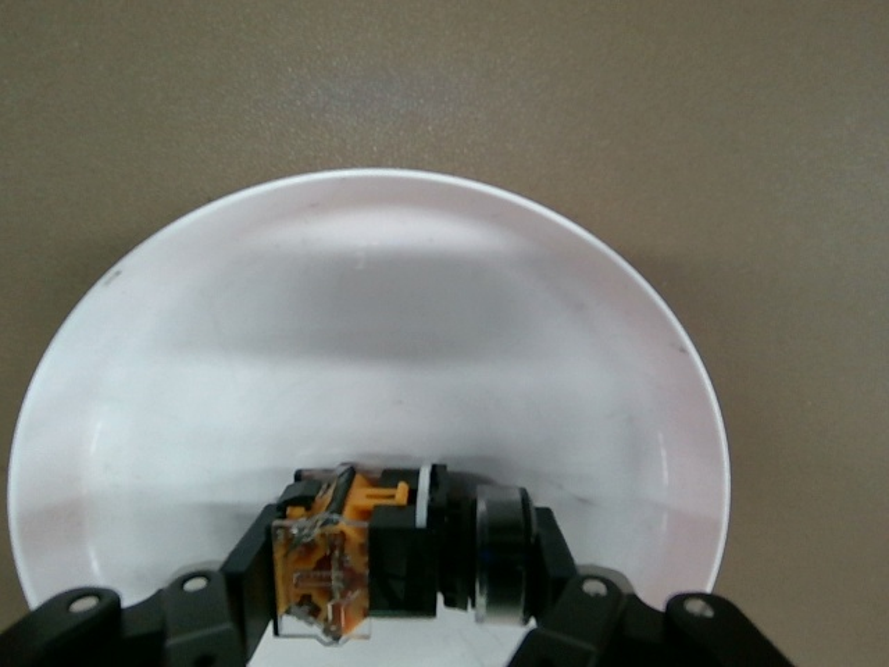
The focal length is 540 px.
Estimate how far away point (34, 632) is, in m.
0.094
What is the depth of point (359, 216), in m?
0.134
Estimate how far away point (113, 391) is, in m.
0.138
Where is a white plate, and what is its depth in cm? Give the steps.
Position in the image: (371, 316)
Opposite edges: (31, 386), (710, 386)
Size in pixels = 710 - 31 = 679 px
True size ≈ 16.4 cm
Depth = focal length · true size / size in pixels = 540 · 16.4 / 679 = 13.0 cm
